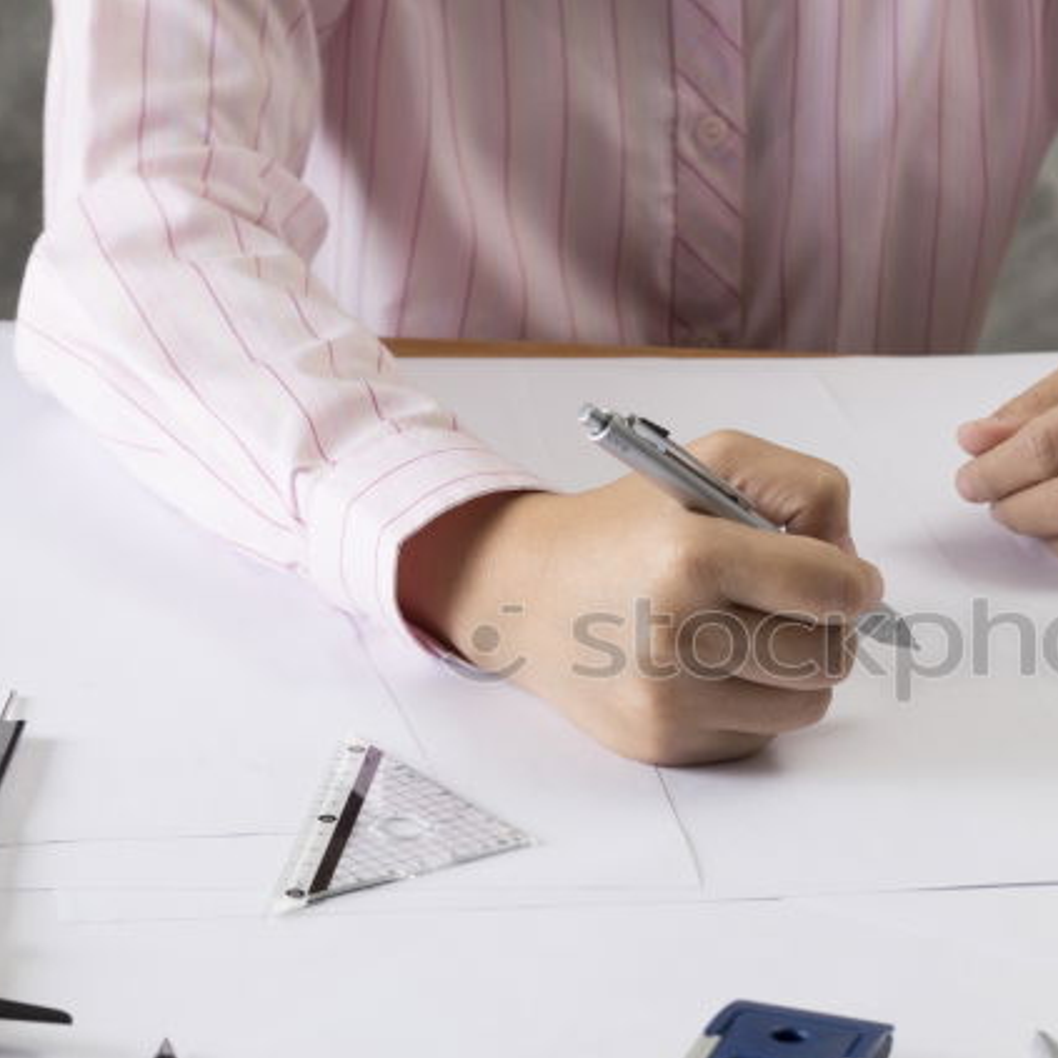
Measured point to point, the silver pen at (706, 493) and the transparent triangle ruler at (386, 829) are 14.6 cm apart.
Measured in 3D, the distance from pixel (526, 256) to pixel (323, 443) is 35.1 cm.
Seen from the camera, pixel (656, 731) lies at a depth of 104.3 cm.
